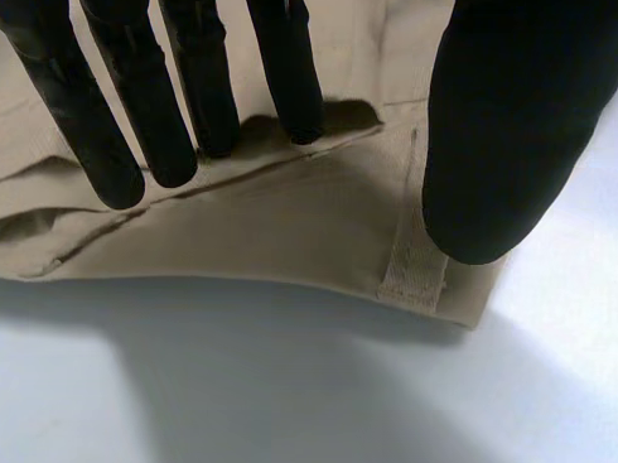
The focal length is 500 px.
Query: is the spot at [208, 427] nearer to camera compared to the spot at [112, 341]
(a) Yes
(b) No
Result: (a)
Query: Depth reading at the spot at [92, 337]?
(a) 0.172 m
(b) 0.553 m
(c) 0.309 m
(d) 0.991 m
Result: (a)
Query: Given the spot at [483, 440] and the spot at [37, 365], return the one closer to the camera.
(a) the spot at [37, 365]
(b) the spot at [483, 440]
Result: (b)
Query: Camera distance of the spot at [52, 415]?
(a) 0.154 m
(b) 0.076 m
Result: (a)
